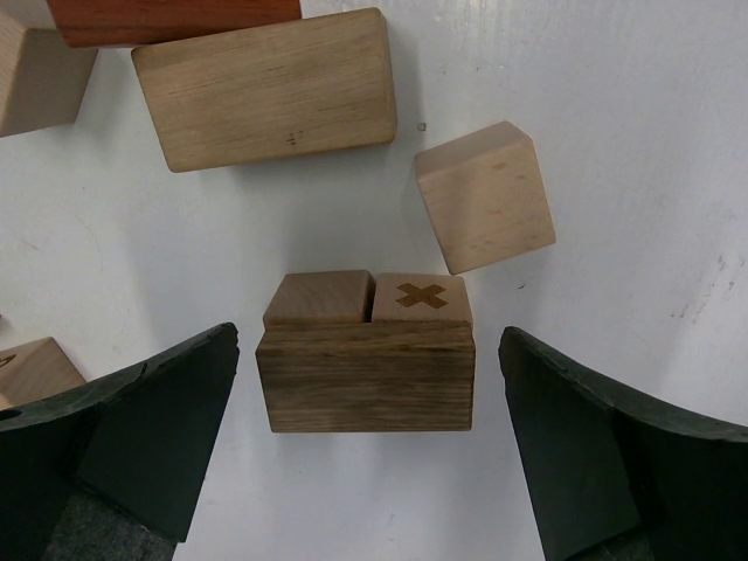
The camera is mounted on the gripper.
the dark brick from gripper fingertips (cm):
2.5
